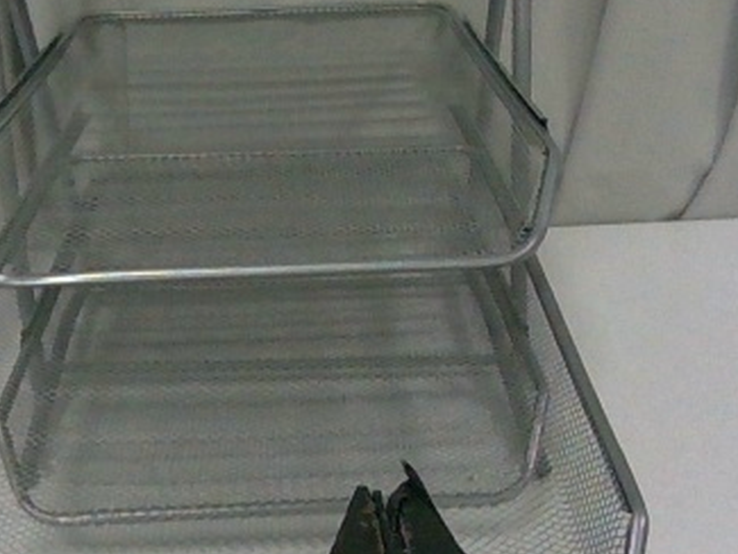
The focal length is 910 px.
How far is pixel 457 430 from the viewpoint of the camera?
1.758 feet

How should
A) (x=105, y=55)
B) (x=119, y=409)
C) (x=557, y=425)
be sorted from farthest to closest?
(x=105, y=55) > (x=119, y=409) > (x=557, y=425)

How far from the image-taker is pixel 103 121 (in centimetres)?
66.7

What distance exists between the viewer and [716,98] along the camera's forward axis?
70.6 centimetres

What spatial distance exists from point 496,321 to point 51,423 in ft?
0.877

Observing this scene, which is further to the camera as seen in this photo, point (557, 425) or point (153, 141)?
point (153, 141)

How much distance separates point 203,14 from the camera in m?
0.647

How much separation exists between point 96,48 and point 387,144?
0.767 ft

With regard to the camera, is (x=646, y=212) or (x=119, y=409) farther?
(x=646, y=212)

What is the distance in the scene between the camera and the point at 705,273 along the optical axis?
0.704m

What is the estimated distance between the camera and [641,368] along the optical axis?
59.9 cm

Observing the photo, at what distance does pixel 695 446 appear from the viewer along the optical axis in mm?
534

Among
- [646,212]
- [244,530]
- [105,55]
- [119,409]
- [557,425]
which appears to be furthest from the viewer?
[646,212]

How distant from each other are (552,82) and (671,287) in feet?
0.576

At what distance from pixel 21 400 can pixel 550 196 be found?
283mm

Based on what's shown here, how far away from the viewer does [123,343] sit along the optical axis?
598mm

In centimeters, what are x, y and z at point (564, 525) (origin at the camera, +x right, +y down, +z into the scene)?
(6.9, 8.9, 33.0)

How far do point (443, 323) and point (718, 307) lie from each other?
0.197 metres

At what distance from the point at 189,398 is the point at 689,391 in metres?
0.309

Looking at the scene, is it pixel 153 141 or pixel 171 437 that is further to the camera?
pixel 153 141

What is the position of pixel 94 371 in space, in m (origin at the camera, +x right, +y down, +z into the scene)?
(-0.178, 0.061, 0.571)

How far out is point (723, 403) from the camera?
57.1 centimetres

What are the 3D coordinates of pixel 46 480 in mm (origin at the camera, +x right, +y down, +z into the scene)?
(-179, 113, 485)
